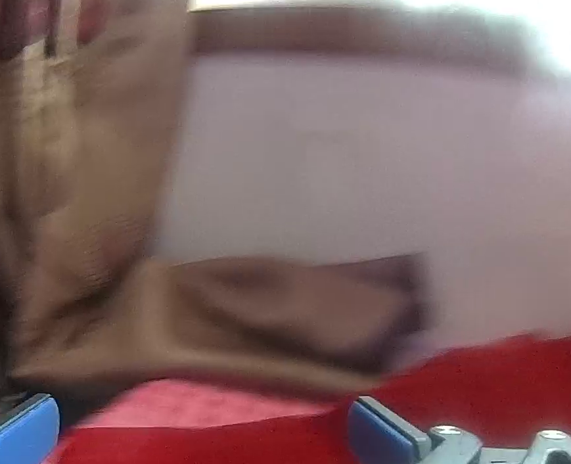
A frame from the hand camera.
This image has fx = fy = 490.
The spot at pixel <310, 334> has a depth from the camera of forty-six centimetres.
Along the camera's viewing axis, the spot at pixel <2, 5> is forty-seven centimetres out.
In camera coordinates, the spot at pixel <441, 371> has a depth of thirty-five centimetres.
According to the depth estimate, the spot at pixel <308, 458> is thirty centimetres from the camera.
